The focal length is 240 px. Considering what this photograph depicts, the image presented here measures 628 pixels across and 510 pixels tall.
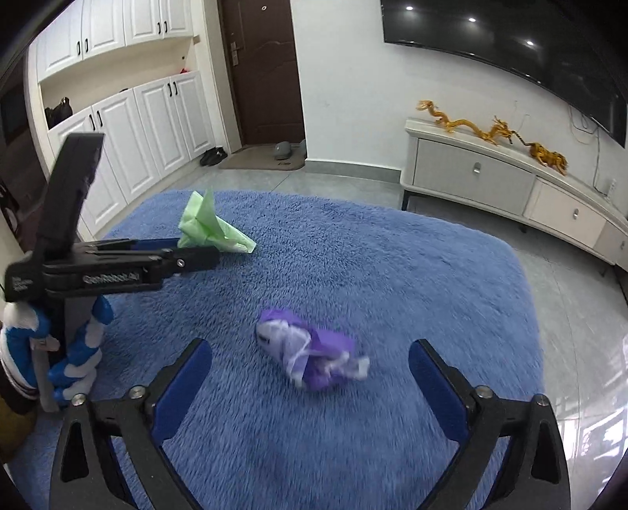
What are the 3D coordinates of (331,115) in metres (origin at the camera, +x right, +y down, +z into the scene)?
(0.118, -0.861, 1.118)

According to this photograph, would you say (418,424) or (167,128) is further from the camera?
(167,128)

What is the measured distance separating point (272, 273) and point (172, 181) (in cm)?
196.0

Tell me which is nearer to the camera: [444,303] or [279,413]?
[279,413]

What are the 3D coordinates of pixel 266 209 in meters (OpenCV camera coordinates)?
(-0.050, -0.072, 0.266)

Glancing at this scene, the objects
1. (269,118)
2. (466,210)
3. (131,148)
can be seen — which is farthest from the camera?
(269,118)

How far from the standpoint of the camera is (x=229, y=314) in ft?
0.564

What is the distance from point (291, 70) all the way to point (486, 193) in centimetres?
166.4

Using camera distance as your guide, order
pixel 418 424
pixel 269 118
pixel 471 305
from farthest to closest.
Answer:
pixel 269 118 → pixel 471 305 → pixel 418 424

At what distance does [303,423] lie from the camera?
0.377ft

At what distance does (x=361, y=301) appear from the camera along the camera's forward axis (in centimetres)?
16.8

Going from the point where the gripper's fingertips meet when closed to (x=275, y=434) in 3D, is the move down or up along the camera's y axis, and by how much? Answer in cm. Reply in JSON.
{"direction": "down", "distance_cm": 5.2}

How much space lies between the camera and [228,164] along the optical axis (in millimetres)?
1779

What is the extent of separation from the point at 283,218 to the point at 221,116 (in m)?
2.112

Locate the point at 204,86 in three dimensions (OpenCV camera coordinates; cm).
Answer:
(-92.8, -164.0, 149.5)

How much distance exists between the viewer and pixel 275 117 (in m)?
1.765

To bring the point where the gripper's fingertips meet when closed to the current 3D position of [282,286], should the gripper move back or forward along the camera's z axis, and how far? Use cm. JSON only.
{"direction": "forward", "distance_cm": 5.6}

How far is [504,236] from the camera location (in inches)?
35.25

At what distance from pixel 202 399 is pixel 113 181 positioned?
1753 mm

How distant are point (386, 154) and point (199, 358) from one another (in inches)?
52.77

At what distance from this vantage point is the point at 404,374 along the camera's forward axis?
0.418 ft

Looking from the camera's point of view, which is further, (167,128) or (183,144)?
(183,144)

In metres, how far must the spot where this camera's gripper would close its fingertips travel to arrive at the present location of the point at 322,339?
0.009

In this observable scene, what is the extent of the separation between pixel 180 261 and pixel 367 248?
15.0 centimetres

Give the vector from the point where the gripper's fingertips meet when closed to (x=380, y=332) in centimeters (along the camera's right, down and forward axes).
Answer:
(4.5, 0.2, 2.1)

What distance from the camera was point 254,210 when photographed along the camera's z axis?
0.266m

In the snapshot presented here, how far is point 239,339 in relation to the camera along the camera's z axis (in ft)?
0.512
